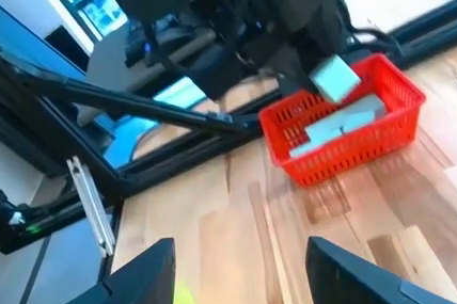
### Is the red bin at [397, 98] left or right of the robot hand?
right

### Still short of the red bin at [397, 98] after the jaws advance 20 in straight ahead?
nope

